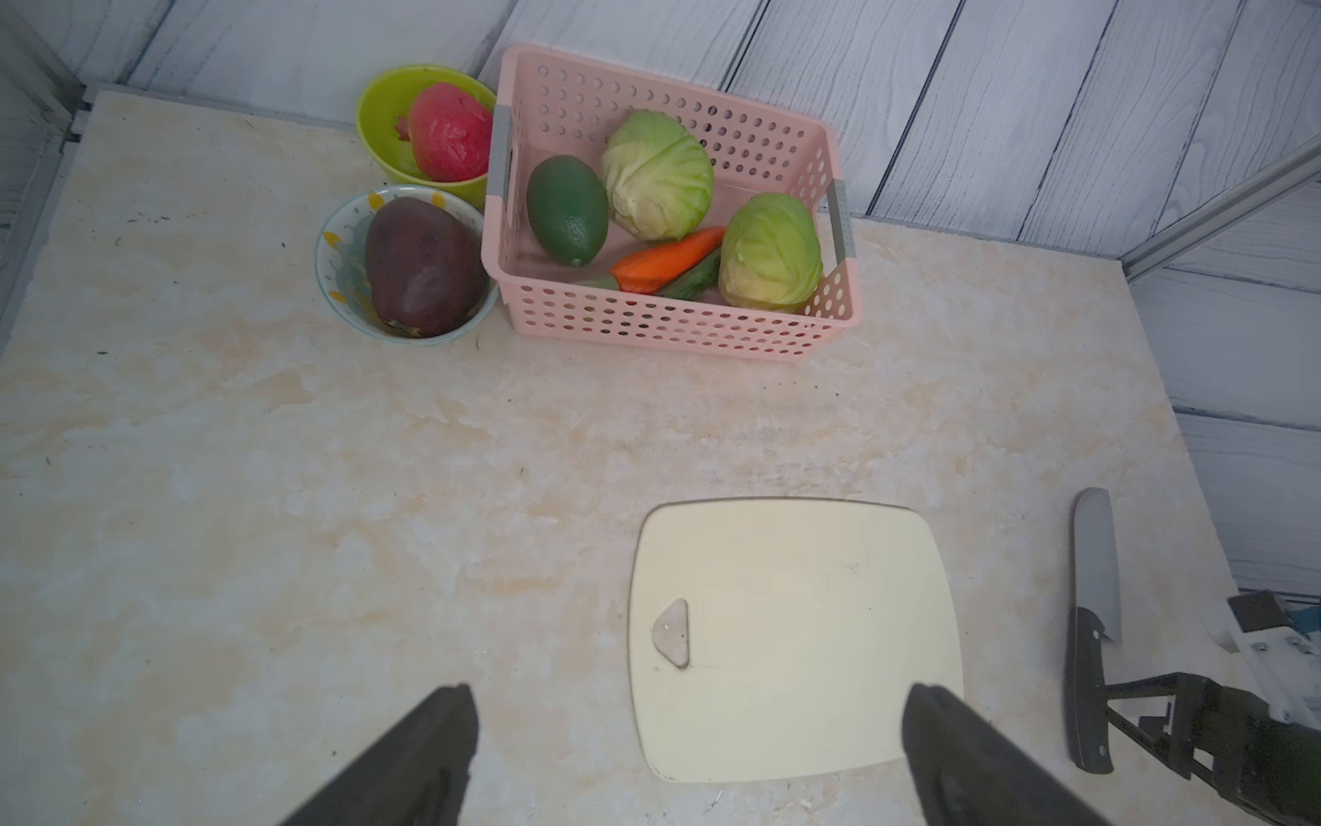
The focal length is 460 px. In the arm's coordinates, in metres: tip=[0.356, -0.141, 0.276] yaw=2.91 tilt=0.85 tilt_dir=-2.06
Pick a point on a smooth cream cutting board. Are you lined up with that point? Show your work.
Smooth cream cutting board: at (814, 586)
Spot straight below the gripper: (570, 626)
Gap right in the image ≈ 0.197 m
Gap up in the image ≈ 0.026 m
Image right, in the arm's axes = (cos(yaw), sin(yaw)) = (cos(2.91), sin(2.91)) = (-0.973, 0.230)
Image up, in the arm's axes = (-sin(yaw), cos(yaw)) = (-0.230, -0.973)
Move = gap right × image right + gap up × image up = 0.197 × (-0.973, 0.230) + 0.026 × (-0.230, -0.973) = (-0.198, 0.020) m
Target = tip + move = (0.356, -0.141) + (-0.198, 0.020) = (0.158, -0.121) m
Distance to move = √((-0.198)² + 0.020²) = 0.199 m
Lined up (within 0.02 m)? 0.199 ≥ 0.02, so no
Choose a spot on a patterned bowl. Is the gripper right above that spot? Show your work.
Patterned bowl: at (341, 242)
Spot straight below the gripper: (570, 626)
Gap right in the image ≈ -0.179 m
Gap up in the image ≈ 0.239 m
Image right, in the arm's axes = (cos(yaw), sin(yaw)) = (cos(2.91), sin(2.91)) = (-0.973, 0.230)
Image up, in the arm's axes = (-sin(yaw), cos(yaw)) = (-0.230, -0.973)
Move = gap right × image right + gap up × image up = -0.179 × (-0.973, 0.230) + 0.239 × (-0.230, -0.973) = (0.119, -0.274) m
Target = tip + move = (0.356, -0.141) + (0.119, -0.274) = (0.475, -0.415) m
Distance to move = √(0.119² + (-0.274)²) = 0.299 m
Lined up (within 0.02 m)? 0.299 ≥ 0.02, so no
